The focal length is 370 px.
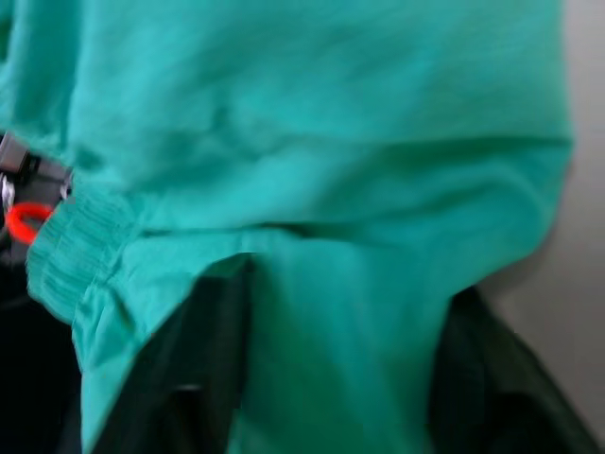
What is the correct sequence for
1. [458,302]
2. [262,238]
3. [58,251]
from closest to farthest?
[458,302]
[262,238]
[58,251]

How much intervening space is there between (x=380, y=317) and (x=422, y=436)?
0.080 feet

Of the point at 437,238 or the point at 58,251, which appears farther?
the point at 58,251

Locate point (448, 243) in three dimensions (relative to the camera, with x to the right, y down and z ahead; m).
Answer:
(0.028, 0.004, 0.072)

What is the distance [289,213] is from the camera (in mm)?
86

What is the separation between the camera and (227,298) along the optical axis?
0.077 meters

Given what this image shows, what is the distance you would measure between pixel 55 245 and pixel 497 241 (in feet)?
0.485

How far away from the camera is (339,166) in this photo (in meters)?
0.074

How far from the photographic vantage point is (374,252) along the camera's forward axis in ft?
0.252

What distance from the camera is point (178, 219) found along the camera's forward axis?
0.367ft

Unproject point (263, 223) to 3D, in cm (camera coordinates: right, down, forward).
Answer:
(-1.0, 0.0, 9.4)

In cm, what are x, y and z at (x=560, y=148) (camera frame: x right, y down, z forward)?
(4.6, -1.4, 6.6)

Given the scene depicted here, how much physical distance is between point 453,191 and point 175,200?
0.252ft

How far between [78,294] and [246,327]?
3.30 inches

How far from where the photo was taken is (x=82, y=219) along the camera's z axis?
0.439 feet

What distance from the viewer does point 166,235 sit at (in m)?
0.118

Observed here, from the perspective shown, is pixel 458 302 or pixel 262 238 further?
pixel 262 238

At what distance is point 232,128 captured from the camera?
0.081m

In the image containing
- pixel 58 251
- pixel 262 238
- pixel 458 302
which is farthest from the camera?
pixel 58 251

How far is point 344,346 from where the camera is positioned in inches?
2.99

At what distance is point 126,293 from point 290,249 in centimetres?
6.6
